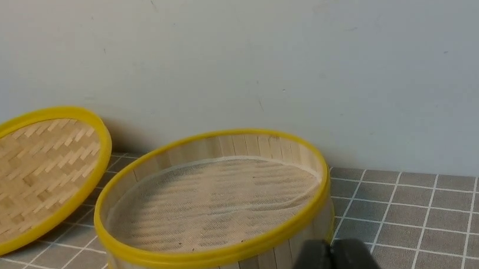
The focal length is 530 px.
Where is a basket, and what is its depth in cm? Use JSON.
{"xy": [211, 211], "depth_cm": 63.1}
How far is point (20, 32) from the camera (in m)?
0.783
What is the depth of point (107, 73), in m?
0.770
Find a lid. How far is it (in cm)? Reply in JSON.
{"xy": [19, 179], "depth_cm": 74.8}
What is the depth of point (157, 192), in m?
0.681
